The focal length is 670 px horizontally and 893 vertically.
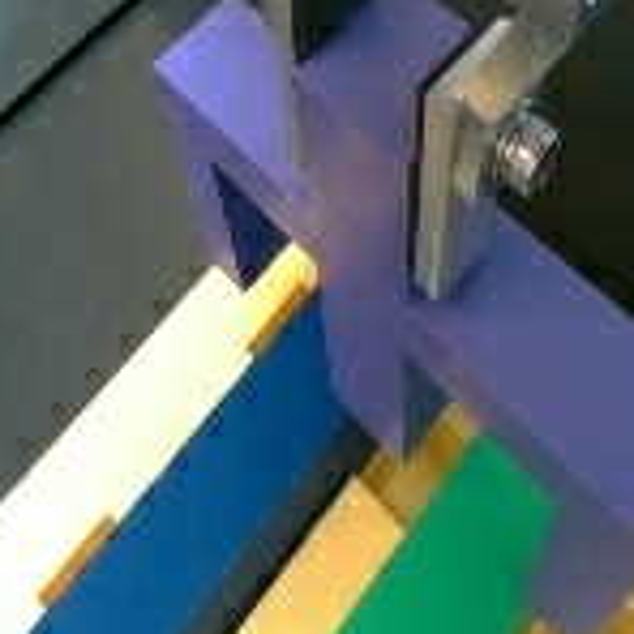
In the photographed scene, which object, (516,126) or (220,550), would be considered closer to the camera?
(516,126)

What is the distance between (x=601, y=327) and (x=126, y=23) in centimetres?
40.9

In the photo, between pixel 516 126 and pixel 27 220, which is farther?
pixel 27 220

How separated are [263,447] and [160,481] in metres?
0.04

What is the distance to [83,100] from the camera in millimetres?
443

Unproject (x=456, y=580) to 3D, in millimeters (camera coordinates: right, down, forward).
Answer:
(41, 58, 193)

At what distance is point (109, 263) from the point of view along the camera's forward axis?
37.9 cm

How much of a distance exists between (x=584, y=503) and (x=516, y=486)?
0.07 m

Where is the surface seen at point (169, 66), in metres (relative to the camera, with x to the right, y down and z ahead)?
(-0.042, -0.054, 0.195)

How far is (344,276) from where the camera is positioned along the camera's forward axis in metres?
0.17

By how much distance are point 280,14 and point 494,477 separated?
0.12m

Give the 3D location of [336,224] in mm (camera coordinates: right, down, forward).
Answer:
(5, -16, 159)

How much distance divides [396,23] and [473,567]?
11.8 centimetres

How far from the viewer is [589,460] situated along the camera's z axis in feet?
0.43

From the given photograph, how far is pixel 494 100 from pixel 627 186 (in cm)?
19.3

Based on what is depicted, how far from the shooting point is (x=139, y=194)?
0.40 m

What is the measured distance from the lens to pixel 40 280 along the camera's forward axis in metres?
0.38

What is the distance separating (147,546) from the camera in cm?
21.5

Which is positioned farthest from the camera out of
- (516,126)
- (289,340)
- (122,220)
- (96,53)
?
(96,53)

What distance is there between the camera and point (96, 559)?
0.711 feet

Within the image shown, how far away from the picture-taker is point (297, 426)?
0.734 feet

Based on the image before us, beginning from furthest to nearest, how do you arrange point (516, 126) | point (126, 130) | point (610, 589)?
point (126, 130)
point (610, 589)
point (516, 126)

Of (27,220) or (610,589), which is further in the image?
(27,220)
